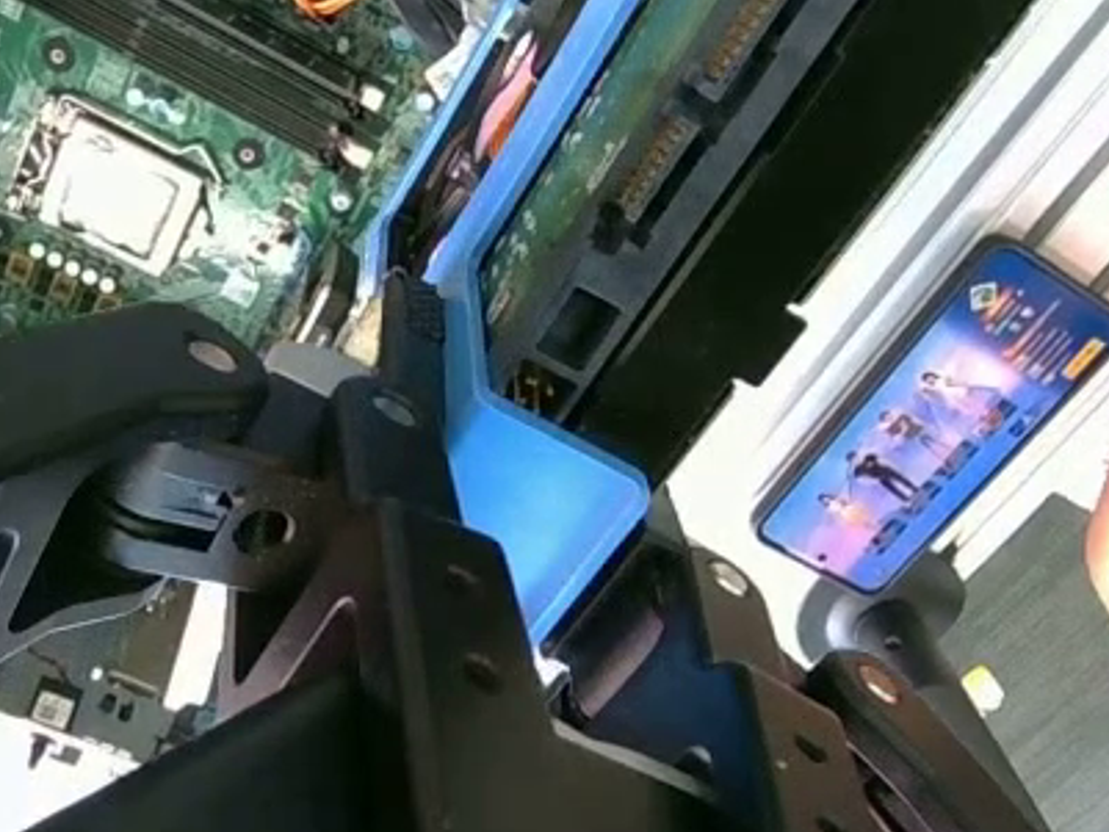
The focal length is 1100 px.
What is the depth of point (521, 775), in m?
0.07
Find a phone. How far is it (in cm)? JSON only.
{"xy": [1008, 344], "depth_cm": 45.5}
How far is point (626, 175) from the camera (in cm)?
12.1
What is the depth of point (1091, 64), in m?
0.41
